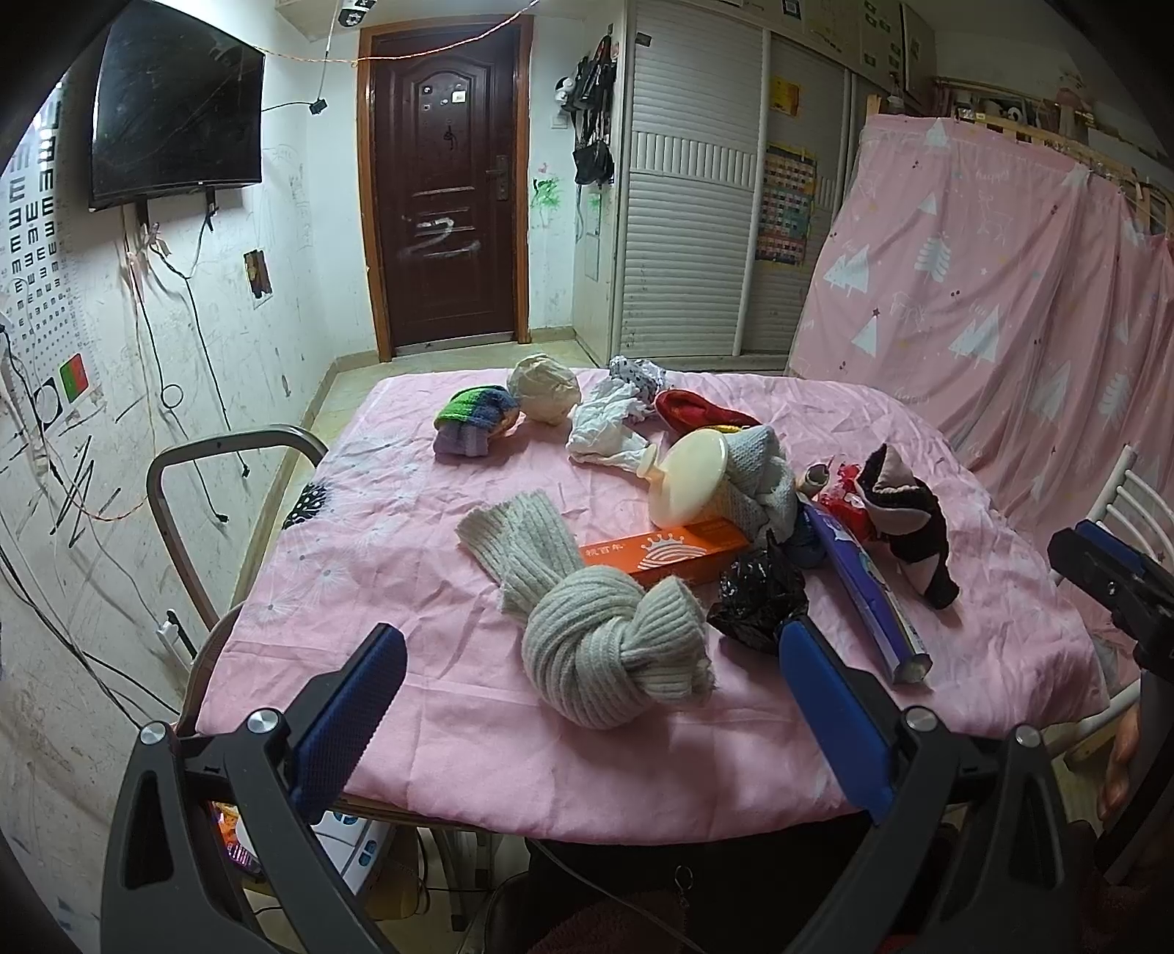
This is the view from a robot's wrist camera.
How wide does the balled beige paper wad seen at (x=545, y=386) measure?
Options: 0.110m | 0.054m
0.054m

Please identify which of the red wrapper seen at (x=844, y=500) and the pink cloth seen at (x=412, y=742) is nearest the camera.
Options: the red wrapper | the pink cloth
the pink cloth

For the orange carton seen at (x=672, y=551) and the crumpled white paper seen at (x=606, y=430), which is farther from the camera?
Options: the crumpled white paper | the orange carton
the crumpled white paper

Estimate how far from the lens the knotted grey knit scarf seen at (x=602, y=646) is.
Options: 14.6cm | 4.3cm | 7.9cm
14.6cm

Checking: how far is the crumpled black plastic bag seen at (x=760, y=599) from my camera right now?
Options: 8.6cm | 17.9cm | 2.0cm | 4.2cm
17.9cm

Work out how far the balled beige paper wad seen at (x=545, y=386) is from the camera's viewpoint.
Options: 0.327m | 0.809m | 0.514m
0.327m

